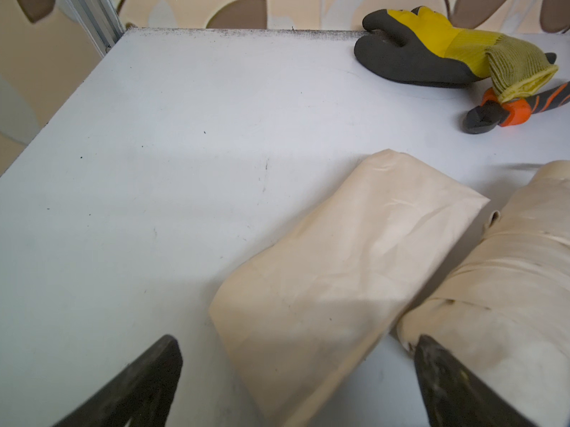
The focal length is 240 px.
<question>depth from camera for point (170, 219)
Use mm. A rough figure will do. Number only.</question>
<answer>194</answer>
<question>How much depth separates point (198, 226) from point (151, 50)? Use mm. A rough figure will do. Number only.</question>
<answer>149</answer>
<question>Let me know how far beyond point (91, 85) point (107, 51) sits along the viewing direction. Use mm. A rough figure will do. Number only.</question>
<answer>61</answer>
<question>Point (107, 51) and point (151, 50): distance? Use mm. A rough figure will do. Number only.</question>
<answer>78</answer>
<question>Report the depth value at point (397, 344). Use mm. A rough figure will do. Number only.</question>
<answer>133</answer>
